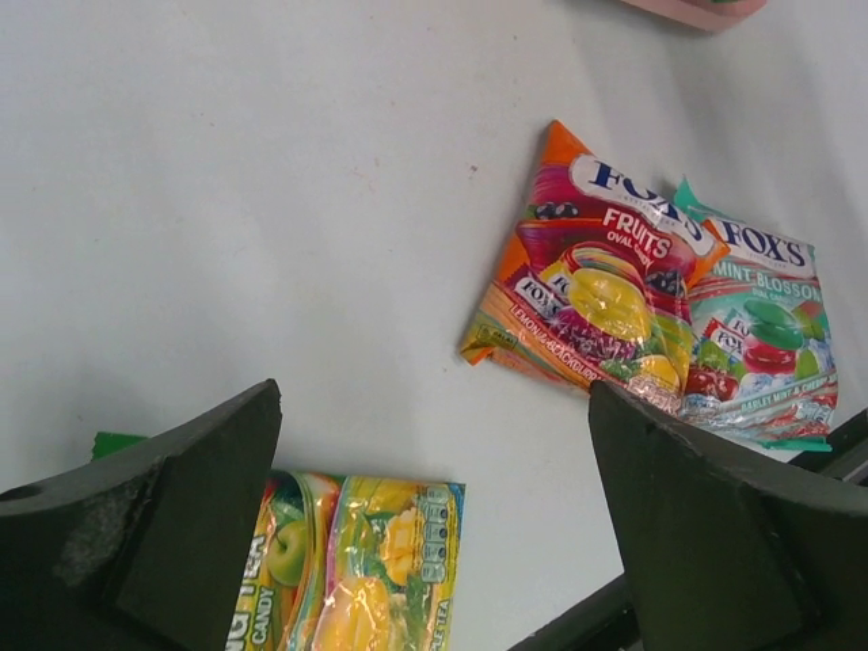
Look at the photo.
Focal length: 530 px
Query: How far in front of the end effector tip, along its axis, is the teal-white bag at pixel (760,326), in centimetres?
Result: 12.9 centimetres ahead.
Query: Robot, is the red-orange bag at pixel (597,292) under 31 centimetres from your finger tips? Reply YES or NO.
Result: YES
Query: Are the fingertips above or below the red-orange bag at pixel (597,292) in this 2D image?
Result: In the 2D image, the fingertips are below the red-orange bag at pixel (597,292).
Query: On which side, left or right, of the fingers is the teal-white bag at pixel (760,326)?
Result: Hmm, right.
